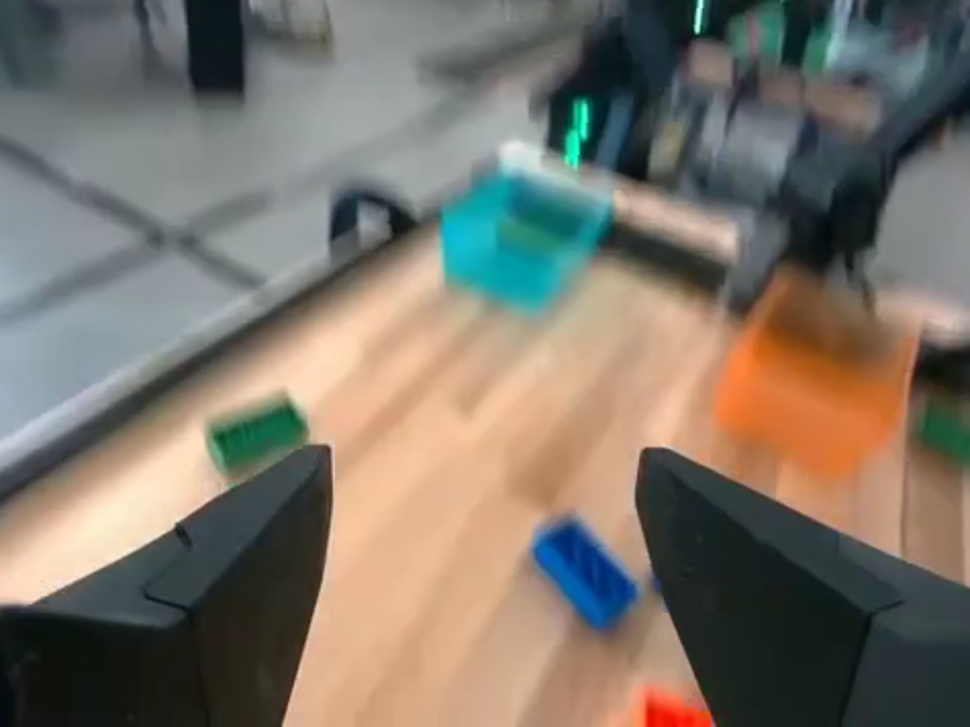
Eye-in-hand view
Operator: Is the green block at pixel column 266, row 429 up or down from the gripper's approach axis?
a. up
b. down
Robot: b
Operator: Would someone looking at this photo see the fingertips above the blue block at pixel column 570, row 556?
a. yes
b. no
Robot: a
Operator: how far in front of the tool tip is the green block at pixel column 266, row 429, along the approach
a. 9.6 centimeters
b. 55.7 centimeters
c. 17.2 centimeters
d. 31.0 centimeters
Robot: d
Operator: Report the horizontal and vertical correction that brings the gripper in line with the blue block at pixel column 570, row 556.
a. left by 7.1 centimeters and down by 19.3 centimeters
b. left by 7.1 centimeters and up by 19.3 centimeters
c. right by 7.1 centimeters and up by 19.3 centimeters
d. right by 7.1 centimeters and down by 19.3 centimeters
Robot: d
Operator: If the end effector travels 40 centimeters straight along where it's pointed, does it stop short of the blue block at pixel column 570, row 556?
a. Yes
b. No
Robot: b
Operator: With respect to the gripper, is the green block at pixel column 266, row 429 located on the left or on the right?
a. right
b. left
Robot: b
